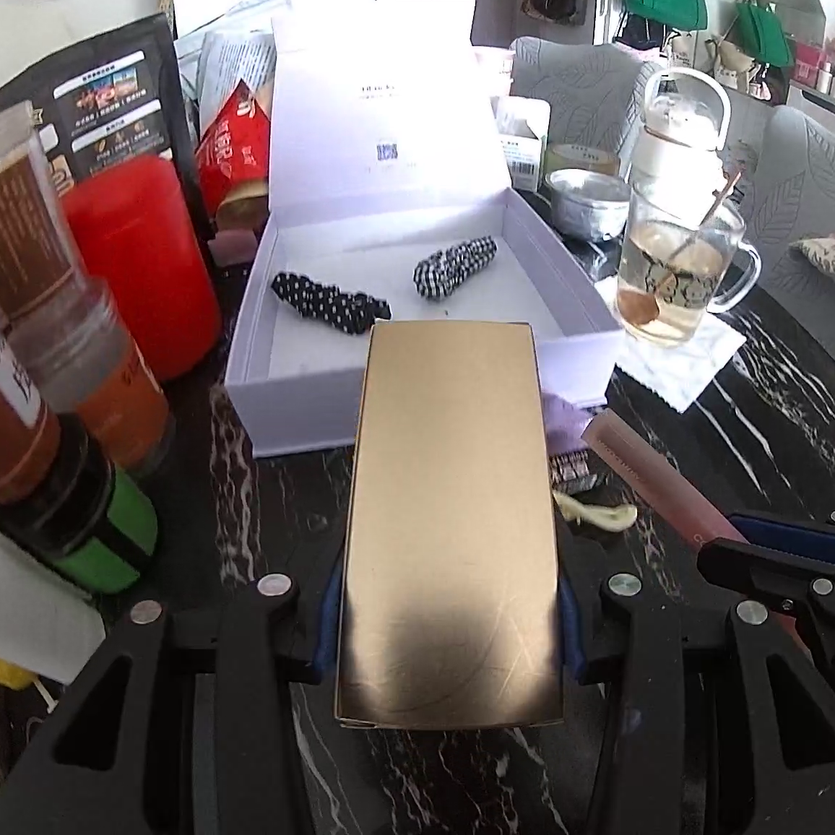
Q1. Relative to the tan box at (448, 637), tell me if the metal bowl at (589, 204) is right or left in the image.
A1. right

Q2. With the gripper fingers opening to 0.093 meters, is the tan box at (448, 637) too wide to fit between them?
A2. no

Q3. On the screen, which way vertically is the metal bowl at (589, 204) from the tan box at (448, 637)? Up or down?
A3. up

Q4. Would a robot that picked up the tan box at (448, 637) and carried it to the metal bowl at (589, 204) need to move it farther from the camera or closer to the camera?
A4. farther

